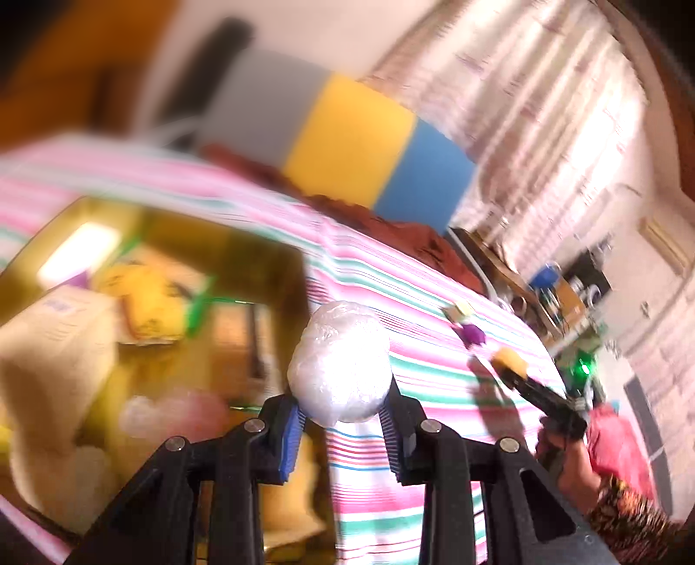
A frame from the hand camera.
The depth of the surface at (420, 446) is 68 mm.
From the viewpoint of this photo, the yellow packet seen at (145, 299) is 147 mm away.
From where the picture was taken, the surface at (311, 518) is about 102 mm away.
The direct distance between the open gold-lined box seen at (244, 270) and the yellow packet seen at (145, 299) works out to 133 mm.
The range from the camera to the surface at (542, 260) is 1458 mm.
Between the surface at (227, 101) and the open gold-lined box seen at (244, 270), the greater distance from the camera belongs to the surface at (227, 101).
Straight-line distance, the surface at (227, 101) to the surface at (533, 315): 2260 mm.
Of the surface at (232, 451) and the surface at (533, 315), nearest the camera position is the surface at (232, 451).
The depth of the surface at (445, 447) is 61 mm.
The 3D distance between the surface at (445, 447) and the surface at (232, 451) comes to 59 mm.
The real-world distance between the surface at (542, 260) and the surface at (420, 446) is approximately 1991 mm.
